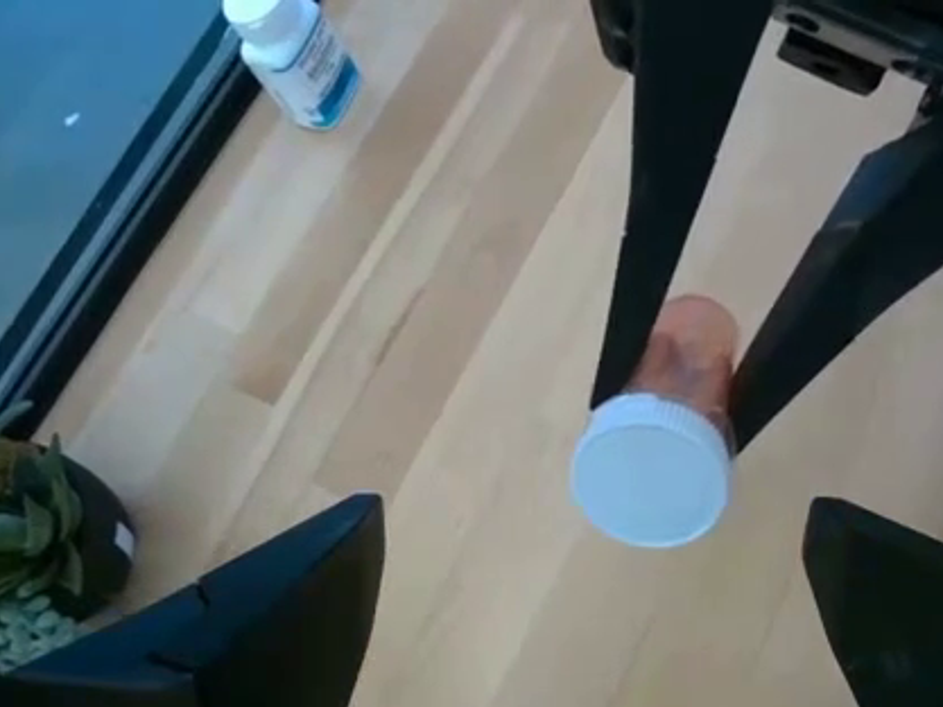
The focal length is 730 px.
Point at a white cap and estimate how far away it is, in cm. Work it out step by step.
Position in the image: (652, 455)
Endpoints: (581, 437), (722, 507)
Size in pixels = √((722 − 581)² + (507 − 437)²) = 157 px
Physical size ≈ 2.6 cm
Distance from the camera = focal length × physical size ÷ size in pixels = 730 × 2.6 ÷ 157 = 12.1 cm
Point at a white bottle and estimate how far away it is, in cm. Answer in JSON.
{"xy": [301, 64], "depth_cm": 42.8}
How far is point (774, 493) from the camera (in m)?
0.330
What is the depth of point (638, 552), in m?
0.337
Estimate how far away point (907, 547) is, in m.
0.086
